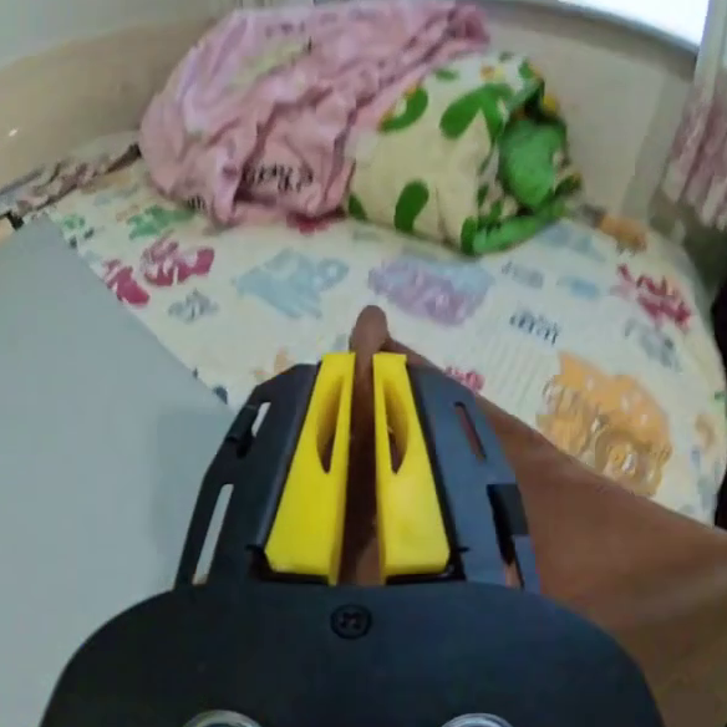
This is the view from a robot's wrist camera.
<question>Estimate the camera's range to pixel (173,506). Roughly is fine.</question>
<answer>In camera coordinates, pixel (173,506) has a depth of 332 mm.</answer>
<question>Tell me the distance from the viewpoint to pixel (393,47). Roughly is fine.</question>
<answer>The estimated depth of pixel (393,47) from the camera is 694 mm.</answer>
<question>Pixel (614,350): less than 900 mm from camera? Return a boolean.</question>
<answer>true</answer>
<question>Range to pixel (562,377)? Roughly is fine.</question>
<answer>Seen from the camera, pixel (562,377) lies at a depth of 494 mm.</answer>
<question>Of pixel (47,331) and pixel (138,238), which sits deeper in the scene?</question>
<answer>Of pixel (47,331) and pixel (138,238), the one sitting further away is pixel (138,238).</answer>
